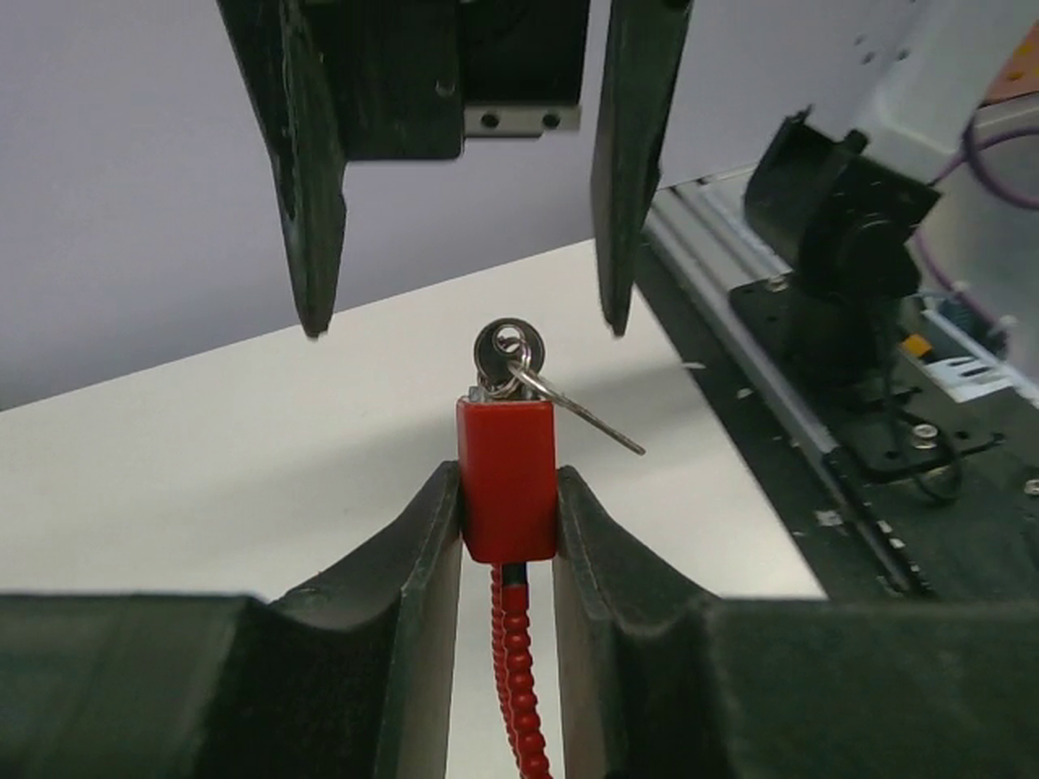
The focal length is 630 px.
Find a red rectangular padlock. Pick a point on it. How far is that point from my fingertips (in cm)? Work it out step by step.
Where the fingertips would meet: at (506, 477), depth ≈ 14.9 cm
Red rectangular padlock: at (507, 437), depth ≈ 11.7 cm
Ahead = object depth − fingertip depth = 11.7 − 14.9 = -3.2 cm
Right of the fingertips ≈ 0.1 cm
Down from the fingertips ≈ -1.1 cm
Total distance = √(ahead² + right² + down²) = √((-3.2)² + 0.1² + (-1.1)²) = 3.4 cm
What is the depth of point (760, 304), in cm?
46.6
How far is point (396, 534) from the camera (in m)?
0.10
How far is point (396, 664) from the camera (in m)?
0.07
